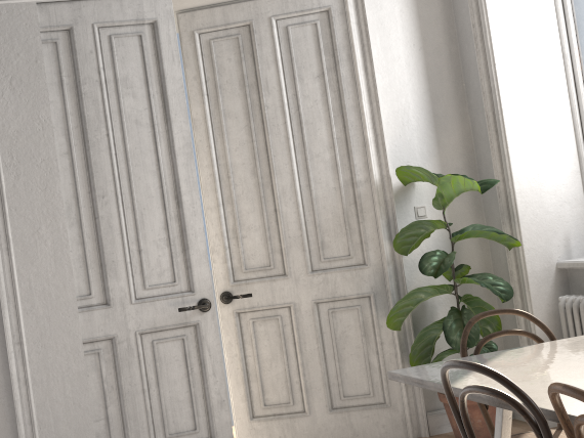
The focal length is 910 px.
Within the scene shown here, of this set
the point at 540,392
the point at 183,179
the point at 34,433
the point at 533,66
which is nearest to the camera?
the point at 540,392

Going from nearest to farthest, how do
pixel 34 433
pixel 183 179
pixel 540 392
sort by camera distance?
pixel 540 392 < pixel 34 433 < pixel 183 179

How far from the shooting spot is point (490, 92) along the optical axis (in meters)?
5.56

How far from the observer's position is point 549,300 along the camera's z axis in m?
5.52

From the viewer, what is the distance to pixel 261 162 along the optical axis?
5.67 metres

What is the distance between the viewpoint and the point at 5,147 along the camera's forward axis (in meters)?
4.89

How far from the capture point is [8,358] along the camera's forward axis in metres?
4.78

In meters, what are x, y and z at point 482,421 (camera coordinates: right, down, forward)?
(1.04, 1.11, 5.14)

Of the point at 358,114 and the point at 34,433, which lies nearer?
the point at 34,433

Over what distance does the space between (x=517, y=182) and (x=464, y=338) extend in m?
2.13

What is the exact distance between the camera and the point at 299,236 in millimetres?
5632

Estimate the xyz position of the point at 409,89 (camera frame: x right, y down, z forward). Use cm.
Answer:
(72, -80, 571)

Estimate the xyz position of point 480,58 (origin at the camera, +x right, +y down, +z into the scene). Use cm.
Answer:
(112, -96, 558)

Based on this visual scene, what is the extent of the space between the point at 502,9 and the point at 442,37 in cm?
42

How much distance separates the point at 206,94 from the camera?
18.7ft

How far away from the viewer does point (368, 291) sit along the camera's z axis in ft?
18.4

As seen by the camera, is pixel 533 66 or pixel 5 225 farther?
pixel 533 66

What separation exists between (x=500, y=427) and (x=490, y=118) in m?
2.91

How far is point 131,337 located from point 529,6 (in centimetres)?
306

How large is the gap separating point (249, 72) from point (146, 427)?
88.6 inches

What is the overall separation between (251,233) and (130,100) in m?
1.14

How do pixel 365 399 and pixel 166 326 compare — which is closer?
pixel 166 326

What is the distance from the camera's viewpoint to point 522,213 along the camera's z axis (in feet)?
18.0
